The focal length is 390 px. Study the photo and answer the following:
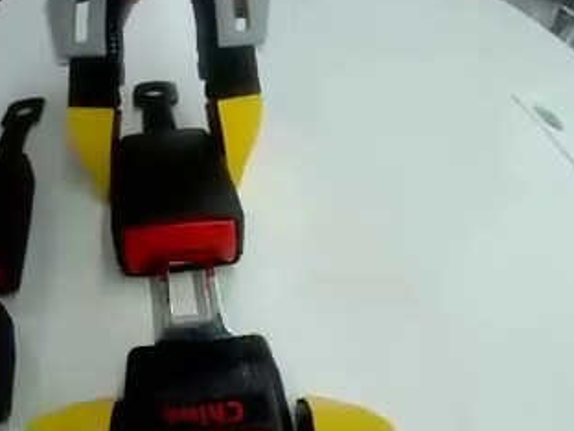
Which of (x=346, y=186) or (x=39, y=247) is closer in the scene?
(x=39, y=247)

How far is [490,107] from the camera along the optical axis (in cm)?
34.7

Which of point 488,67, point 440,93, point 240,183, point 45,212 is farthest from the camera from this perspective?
point 488,67

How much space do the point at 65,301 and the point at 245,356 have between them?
0.082 metres

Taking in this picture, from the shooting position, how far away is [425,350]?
0.542 feet

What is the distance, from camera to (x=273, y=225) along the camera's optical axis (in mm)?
196

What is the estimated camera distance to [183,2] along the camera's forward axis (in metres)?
0.383

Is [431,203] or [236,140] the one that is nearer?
[236,140]

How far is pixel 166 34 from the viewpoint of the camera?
0.323 m

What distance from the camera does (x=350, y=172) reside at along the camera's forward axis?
239 millimetres

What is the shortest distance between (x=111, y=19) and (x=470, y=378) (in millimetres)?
226

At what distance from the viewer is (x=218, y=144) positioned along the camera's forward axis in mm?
182

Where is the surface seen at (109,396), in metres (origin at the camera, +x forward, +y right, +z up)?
(0.121, -0.063, -0.067)

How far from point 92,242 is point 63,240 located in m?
0.015

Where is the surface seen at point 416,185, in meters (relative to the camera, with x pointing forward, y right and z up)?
(0.245, 0.085, 0.020)

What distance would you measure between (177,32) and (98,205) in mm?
221

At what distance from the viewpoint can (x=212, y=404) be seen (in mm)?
108

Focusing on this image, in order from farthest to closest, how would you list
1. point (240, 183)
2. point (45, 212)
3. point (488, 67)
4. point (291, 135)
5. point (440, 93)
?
point (488, 67) > point (440, 93) > point (291, 135) > point (240, 183) > point (45, 212)

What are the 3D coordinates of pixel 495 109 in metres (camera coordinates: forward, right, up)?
(0.349, 0.219, 0.107)

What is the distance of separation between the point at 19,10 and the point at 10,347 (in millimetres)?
470

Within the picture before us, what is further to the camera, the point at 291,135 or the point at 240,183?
the point at 291,135

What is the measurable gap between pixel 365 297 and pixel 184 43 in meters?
0.261

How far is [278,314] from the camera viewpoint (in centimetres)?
16.3
